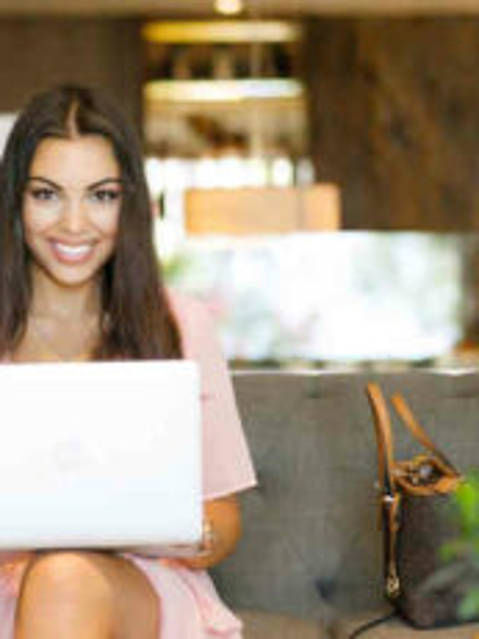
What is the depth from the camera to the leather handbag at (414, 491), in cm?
261.3
